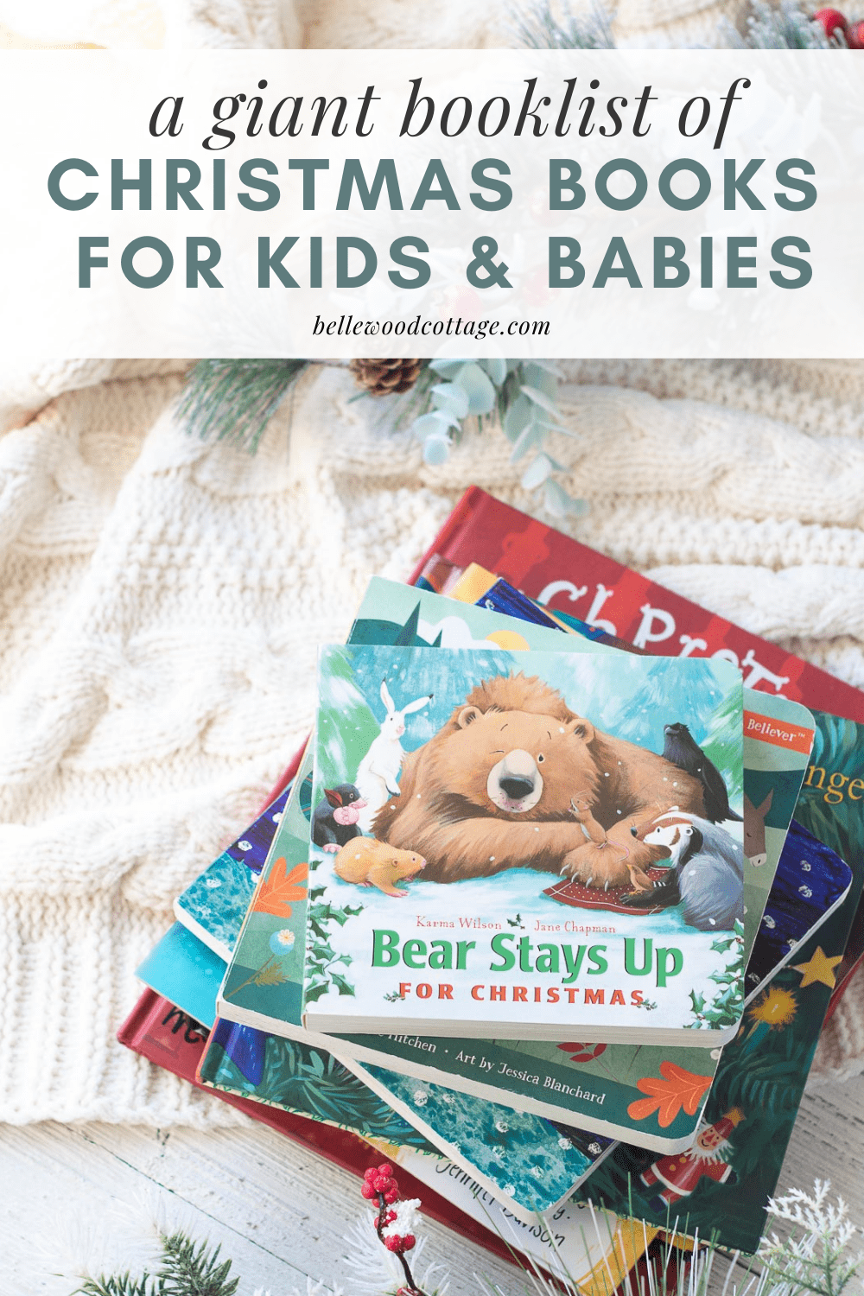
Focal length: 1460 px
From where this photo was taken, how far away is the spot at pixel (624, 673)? approx. 64.2 cm
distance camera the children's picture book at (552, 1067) approx. 61.2 cm
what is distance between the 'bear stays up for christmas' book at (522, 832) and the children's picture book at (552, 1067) approx. 9.9 cm
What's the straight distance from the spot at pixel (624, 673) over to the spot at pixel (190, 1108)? approx. 28.8 cm
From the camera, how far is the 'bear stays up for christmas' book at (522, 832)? approx. 61.0 cm
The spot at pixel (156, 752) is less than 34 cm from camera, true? no
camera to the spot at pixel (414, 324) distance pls approx. 69.7 cm
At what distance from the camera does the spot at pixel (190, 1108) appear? approx. 68.5 cm
